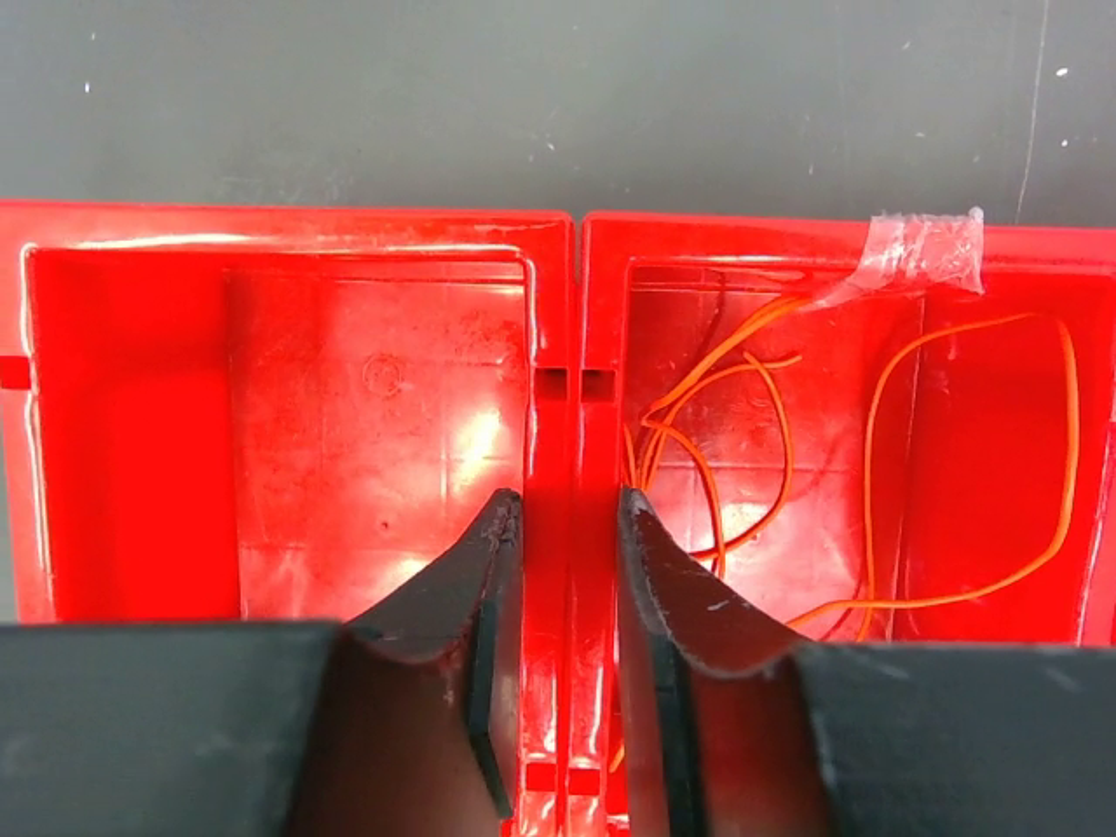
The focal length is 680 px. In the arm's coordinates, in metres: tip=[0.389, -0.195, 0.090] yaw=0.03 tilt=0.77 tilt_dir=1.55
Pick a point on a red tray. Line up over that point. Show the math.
Red tray: at (265, 405)
Where the gripper would land: (563, 454)
Error right in the image: about -0.097 m
Error up in the image: about 0.017 m
Image right, in the arm's axes = (cos(yaw), sin(yaw)) = (cos(0.03), sin(0.03)) = (1.000, 0.030)
Image up, in the arm's axes = (-sin(yaw), cos(yaw)) = (-0.030, 1.000)
Move = error right * image right + error up * image up = -0.097 * (1.000, 0.030) + 0.017 * (-0.030, 1.000) = (-0.098, 0.014) m
New position = tip + move = (0.389, -0.195) + (-0.098, 0.014) = (0.291, -0.181) m
Distance to move = sqrt((-0.098)^2 + 0.014^2) = 0.099 m
Lined up already (within 0.02 m)? 0.099 >= 0.02, so no
